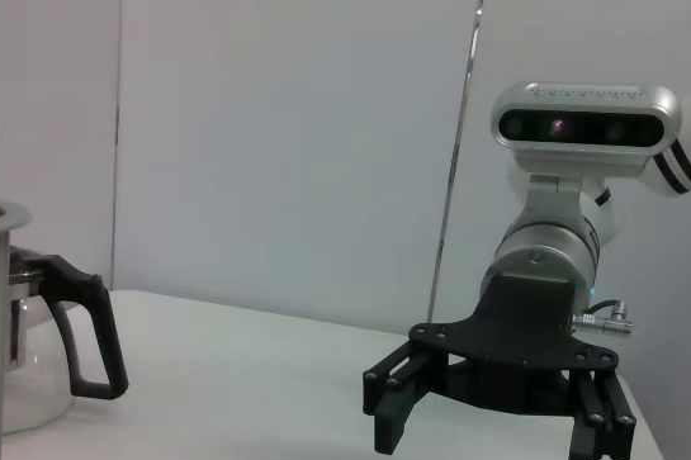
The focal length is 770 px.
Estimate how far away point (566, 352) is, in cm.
36.3
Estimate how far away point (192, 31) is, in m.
0.857
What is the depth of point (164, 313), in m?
0.862
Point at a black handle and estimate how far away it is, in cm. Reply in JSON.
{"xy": [65, 284], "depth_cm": 53.7}
